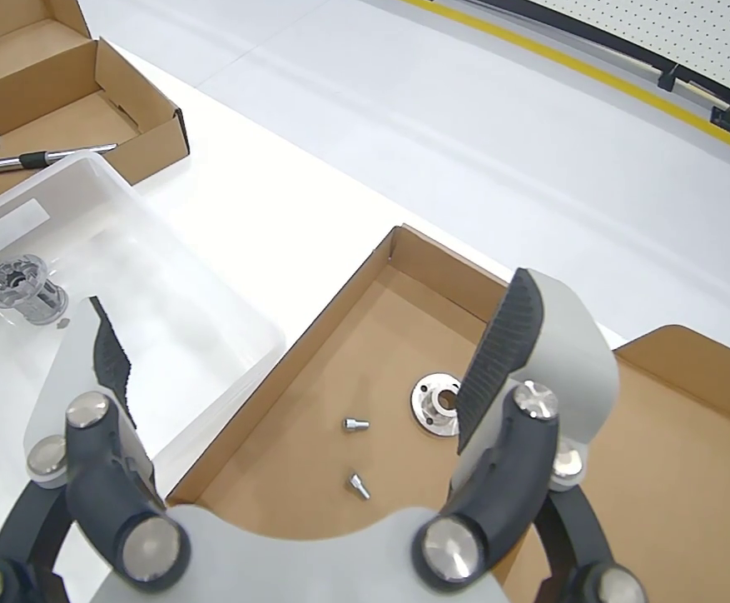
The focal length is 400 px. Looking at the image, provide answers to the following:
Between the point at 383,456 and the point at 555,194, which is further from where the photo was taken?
the point at 555,194

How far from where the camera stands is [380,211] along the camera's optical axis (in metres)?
0.457

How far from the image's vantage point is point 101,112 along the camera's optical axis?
48.7cm

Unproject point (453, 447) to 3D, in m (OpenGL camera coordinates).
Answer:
(0.075, -0.124, -0.365)

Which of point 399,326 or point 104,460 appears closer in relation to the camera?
point 104,460

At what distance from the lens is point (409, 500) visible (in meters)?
0.345

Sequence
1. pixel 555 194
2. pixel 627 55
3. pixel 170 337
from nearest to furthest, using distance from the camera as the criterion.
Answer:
pixel 170 337 < pixel 555 194 < pixel 627 55

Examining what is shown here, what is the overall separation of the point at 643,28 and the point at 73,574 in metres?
1.889

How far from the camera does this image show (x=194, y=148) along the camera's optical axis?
18.82 inches

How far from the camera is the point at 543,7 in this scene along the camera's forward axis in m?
1.348

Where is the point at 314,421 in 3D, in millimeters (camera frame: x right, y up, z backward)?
(-44, -104, -359)

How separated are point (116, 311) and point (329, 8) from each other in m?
1.491

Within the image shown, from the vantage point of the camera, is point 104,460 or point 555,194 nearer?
point 104,460

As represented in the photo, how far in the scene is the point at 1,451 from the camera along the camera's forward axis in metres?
0.322

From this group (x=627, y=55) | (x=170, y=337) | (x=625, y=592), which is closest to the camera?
(x=625, y=592)

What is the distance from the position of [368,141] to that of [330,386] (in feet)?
3.035

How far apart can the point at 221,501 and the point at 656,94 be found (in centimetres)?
174.0

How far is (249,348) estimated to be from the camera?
1.254 feet

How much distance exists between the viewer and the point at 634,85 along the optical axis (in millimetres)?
1342

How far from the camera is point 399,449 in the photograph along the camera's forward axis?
359 millimetres

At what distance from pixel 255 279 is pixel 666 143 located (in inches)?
56.24

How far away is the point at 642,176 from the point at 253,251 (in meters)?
1.237

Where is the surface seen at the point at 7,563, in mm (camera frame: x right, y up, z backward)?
(-59, -44, -62)
